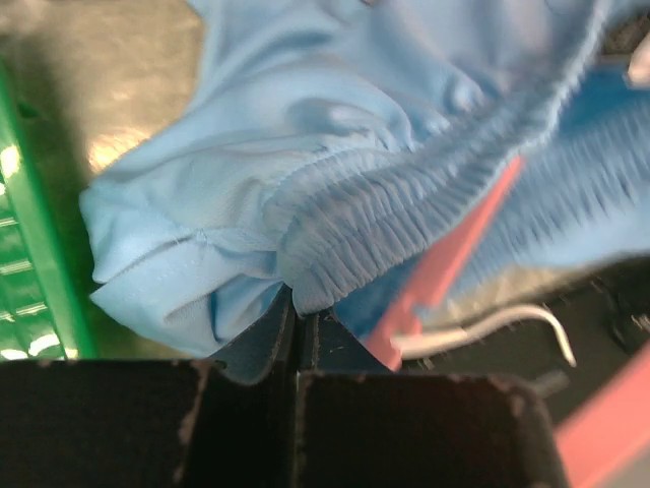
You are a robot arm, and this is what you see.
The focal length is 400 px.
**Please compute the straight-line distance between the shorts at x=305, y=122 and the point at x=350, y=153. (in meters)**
0.039 m

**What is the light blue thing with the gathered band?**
It is a piece of clothing with an elastic waistband, probably shorts.

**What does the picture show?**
A dark gripper is at a piece of light blue clothing with a gathered elastic band, with a green plastic basket to the left and pinkish-red strips and a white hook-like object to the right.

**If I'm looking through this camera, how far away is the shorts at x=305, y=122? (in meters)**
0.205 m

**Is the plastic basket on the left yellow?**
No, the plastic basket on the left is green.

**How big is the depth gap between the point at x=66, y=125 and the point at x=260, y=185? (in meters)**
0.040 m

